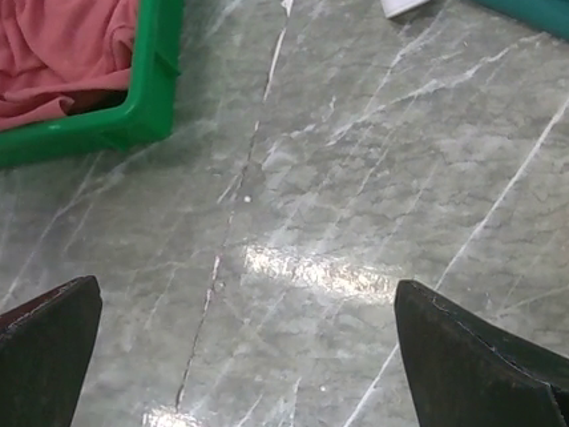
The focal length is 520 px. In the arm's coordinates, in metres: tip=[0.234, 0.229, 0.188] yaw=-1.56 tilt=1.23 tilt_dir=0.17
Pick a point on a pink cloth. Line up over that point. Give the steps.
Pink cloth: at (3, 16)
Going straight down, the gripper lands at: (383, 347)
Offset right in the image ~ -0.275 m
Offset up in the image ~ 0.267 m
Image right, in the arm's axes = (cos(yaw), sin(yaw)) = (cos(-1.56), sin(-1.56)) = (0.011, -1.000)
Image up, in the arm's axes = (-sin(yaw), cos(yaw)) = (1.000, 0.011)
Move = offset right * image right + offset up * image up = -0.275 * (0.011, -1.000) + 0.267 * (1.000, 0.011) = (0.264, 0.278) m
New position = tip + move = (0.234, 0.229) + (0.264, 0.278) = (0.498, 0.507) m
Length of the move = sqrt(0.264**2 + 0.278**2) = 0.383 m
Already lined up (within 0.02 m)? 0.383 >= 0.02, so no
